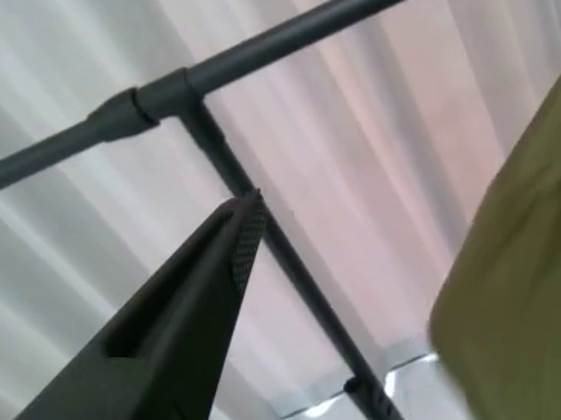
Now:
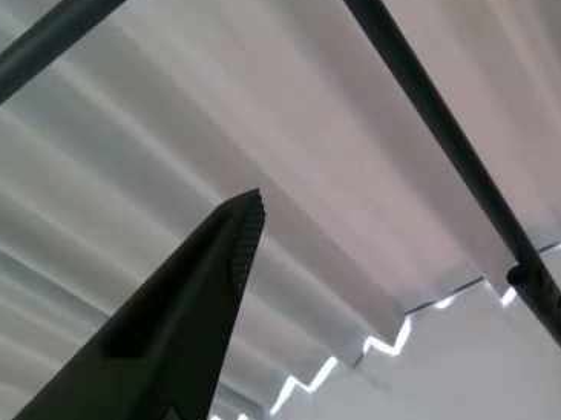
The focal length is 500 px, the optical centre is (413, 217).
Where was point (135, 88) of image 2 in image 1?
[24, 185]
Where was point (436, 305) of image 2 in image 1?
[309, 412]
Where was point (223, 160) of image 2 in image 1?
[105, 259]
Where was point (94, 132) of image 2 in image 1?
out of view
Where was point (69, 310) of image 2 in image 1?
out of view
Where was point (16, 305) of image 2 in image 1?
out of view
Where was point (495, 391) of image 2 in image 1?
out of view
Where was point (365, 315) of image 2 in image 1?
out of view
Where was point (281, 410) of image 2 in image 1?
out of view
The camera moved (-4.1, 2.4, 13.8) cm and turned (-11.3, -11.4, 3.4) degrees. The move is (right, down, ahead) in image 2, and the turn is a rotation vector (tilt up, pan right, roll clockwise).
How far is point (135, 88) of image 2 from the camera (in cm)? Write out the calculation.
In image 1: (24, 185)
Lens distortion: too large to triangulate
Depth by eye ≈ 101.8 cm
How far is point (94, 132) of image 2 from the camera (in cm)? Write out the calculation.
In image 1: out of view, so can't triangulate
Depth by eye ≈ 105.8 cm
